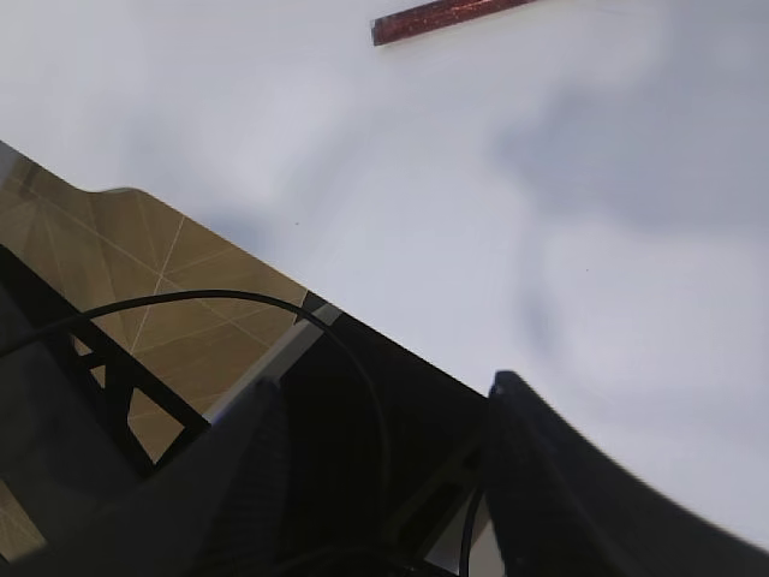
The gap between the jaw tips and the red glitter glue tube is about twenty-six centimetres.
